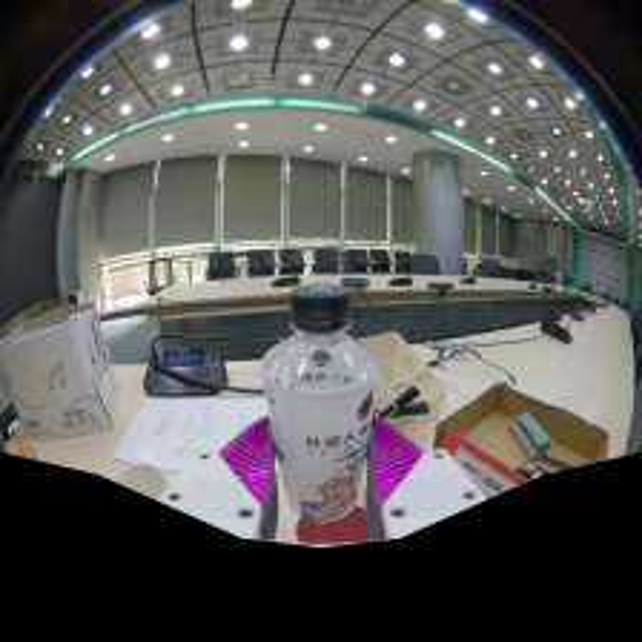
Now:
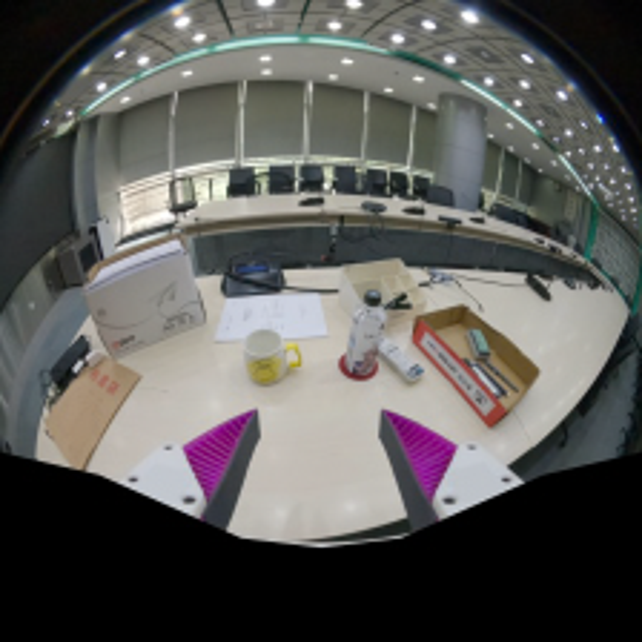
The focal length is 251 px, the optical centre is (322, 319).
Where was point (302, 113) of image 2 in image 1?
[279, 191]
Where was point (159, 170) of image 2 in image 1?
[139, 247]
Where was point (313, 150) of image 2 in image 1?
[293, 233]
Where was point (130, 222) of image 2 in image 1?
[112, 299]
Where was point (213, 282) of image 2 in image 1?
[138, 373]
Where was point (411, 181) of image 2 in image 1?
[392, 258]
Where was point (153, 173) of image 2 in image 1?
[134, 250]
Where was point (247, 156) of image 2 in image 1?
[227, 239]
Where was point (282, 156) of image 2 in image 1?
[262, 240]
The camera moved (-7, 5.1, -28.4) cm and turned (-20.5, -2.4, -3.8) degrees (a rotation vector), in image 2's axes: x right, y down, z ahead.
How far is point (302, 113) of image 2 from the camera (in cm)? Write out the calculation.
In image 1: (279, 191)
Lens distortion: too large to triangulate
Depth ≈ 379.1 cm
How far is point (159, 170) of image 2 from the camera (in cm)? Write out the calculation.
In image 1: (139, 247)
Lens distortion: too large to triangulate
Depth ≈ 338.9 cm
